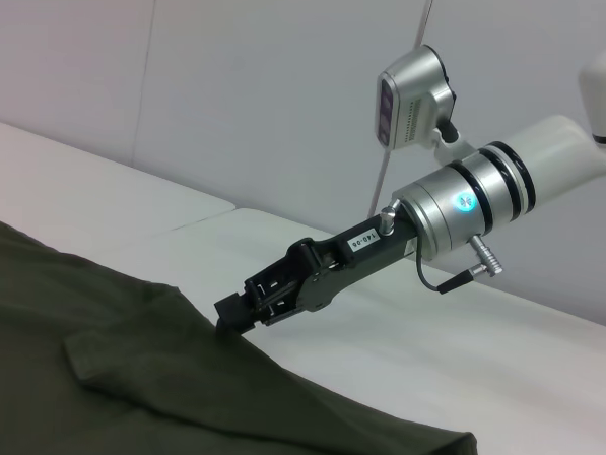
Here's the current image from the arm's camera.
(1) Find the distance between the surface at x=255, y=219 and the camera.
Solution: Maybe 0.839m.
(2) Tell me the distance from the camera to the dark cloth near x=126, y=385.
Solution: I'd say 0.389m.
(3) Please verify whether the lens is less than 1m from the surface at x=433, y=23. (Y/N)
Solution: Y
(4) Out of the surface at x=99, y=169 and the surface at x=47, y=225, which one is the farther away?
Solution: The surface at x=99, y=169, it's more distant.
